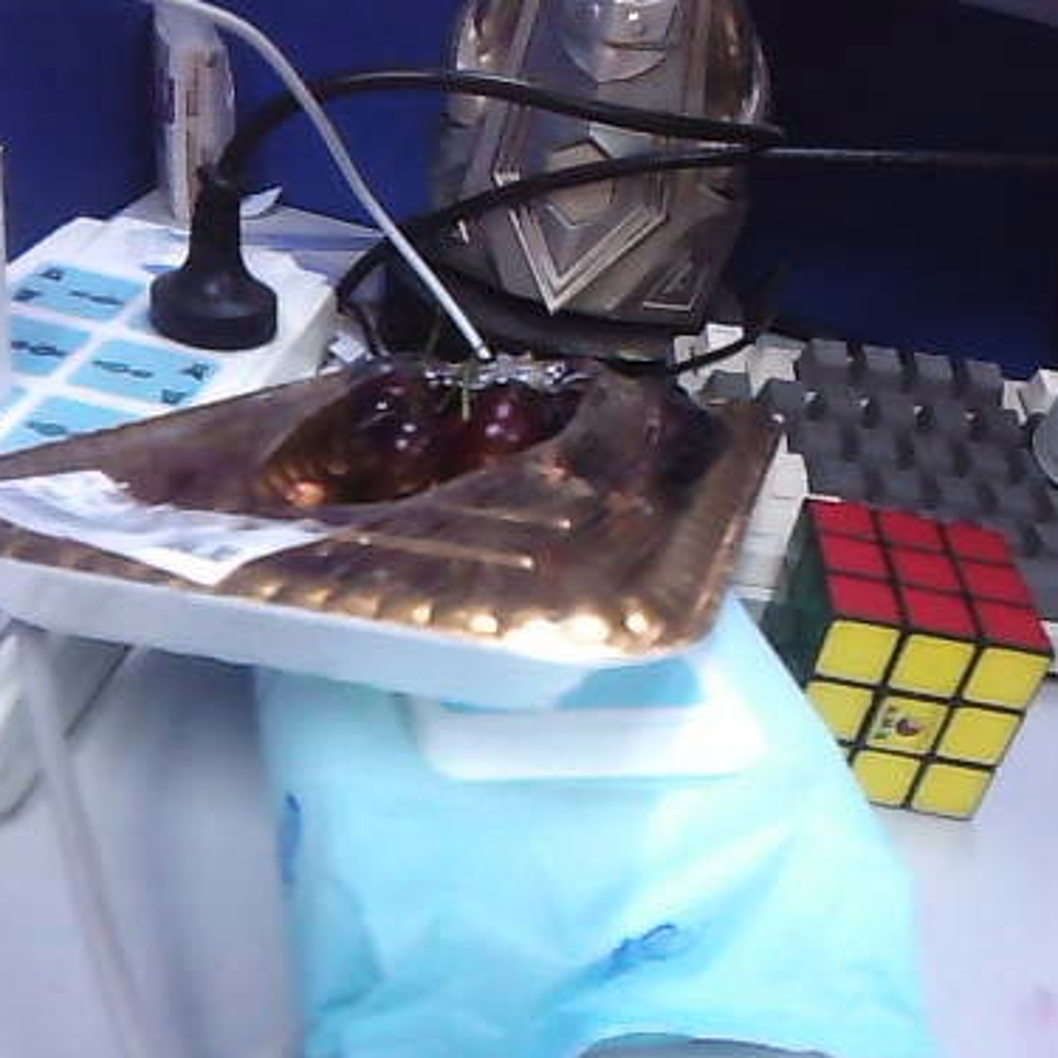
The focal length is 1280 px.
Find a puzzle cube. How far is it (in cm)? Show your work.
Pixel: (904, 624)
Opposite edges: (771, 610), (1032, 700)
Span in the image = sqrt((1032 - 771)^2 + (700 - 610)^2) = 276 px
Real span ≈ 7.2 cm
Depth = focal length * real span / span in the image = 1280 * 7.2 / 276 = 33.4 cm
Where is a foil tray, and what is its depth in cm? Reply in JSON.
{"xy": [565, 560], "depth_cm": 21.9}
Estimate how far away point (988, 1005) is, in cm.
29.1
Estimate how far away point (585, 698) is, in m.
0.264
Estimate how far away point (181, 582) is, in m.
0.187
